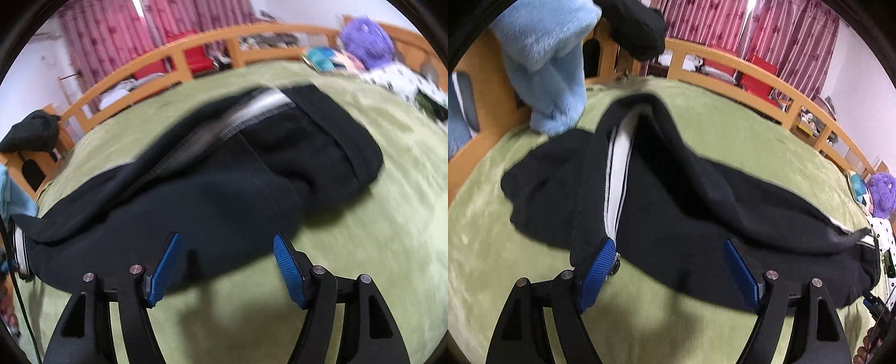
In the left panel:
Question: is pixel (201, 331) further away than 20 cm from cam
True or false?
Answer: false

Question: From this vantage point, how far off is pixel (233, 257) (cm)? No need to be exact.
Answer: Looks like 15 cm.

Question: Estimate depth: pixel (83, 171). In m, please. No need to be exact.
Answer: It's about 0.45 m away.

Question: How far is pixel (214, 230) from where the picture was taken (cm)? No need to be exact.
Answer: Estimated at 16 cm.

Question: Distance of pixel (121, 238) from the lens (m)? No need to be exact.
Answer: 0.17 m, roughly.

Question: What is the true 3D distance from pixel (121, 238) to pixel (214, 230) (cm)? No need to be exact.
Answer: Best guess: 11 cm.

